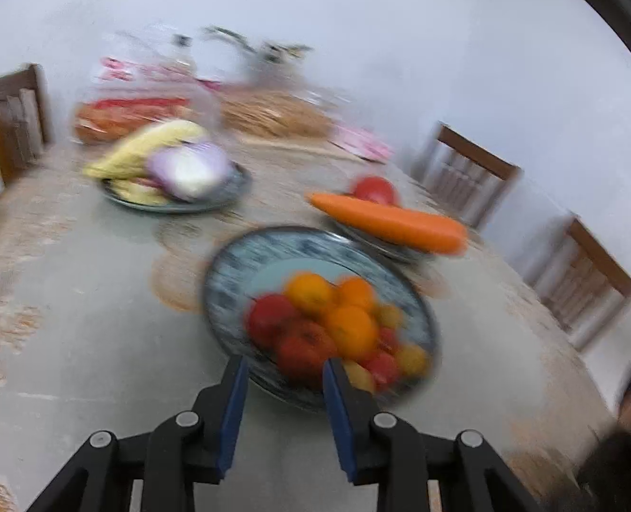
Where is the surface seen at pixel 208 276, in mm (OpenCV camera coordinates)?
(-70, 12, 182)

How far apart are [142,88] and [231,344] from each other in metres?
0.478

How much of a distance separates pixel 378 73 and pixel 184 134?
3.807 ft

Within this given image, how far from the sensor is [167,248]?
0.720 ft

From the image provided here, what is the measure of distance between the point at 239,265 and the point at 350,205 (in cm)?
13.2

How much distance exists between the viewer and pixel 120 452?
5.4 cm

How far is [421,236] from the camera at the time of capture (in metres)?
0.294

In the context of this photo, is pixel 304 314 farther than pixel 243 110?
No

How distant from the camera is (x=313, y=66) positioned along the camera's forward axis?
39.69 inches

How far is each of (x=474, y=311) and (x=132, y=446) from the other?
32.8 cm

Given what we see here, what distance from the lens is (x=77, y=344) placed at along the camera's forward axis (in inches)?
4.91

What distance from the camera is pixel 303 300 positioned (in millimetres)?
172

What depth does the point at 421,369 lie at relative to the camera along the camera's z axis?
0.163 meters

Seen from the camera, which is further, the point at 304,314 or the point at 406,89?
the point at 406,89

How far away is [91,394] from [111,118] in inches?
17.24

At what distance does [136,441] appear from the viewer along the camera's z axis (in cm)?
6.0

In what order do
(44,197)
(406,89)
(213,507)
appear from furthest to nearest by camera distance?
(406,89), (44,197), (213,507)

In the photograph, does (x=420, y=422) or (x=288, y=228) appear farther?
(x=288, y=228)

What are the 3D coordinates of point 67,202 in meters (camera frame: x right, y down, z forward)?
(-0.264, -0.069, 0.228)

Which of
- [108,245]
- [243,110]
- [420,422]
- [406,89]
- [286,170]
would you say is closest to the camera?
[420,422]

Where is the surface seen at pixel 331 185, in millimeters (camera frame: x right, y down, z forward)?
(27, -111, 452)

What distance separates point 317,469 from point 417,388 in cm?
7.8

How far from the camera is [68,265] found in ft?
0.548
